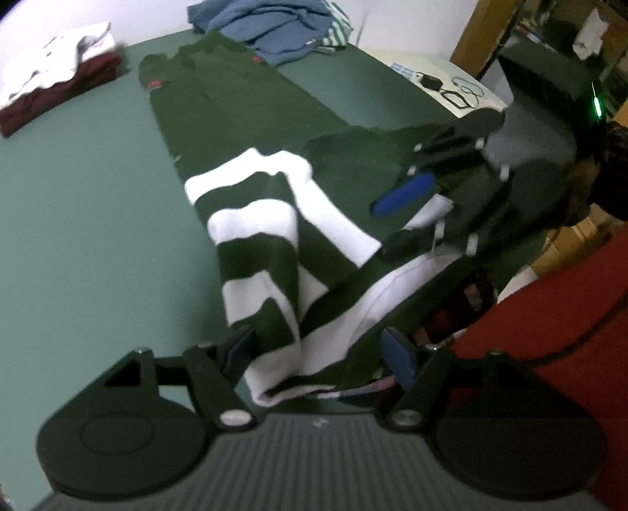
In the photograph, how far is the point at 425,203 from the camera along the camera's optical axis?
0.251 meters

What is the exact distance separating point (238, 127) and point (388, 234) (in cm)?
20.1

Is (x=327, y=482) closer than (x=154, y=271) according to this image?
Yes

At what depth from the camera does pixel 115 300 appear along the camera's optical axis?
182mm

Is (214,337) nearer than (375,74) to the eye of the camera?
Yes

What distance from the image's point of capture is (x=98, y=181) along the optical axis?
0.230m

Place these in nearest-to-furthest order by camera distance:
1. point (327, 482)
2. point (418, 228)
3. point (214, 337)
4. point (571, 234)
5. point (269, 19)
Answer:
point (327, 482) → point (214, 337) → point (418, 228) → point (269, 19) → point (571, 234)

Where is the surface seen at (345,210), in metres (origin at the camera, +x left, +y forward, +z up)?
(-0.021, 0.252, 0.046)

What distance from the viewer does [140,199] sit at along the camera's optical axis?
230mm

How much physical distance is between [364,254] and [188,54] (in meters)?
0.446

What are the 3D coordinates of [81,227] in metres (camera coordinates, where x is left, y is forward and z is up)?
(0.223, 0.203, 0.035)

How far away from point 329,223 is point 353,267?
1.73 inches

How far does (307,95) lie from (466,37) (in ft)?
4.428

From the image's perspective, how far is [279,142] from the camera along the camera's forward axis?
286 millimetres

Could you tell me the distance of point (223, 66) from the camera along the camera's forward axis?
1.137ft

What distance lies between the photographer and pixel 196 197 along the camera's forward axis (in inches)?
9.27

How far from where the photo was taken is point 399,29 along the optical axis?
0.828 meters
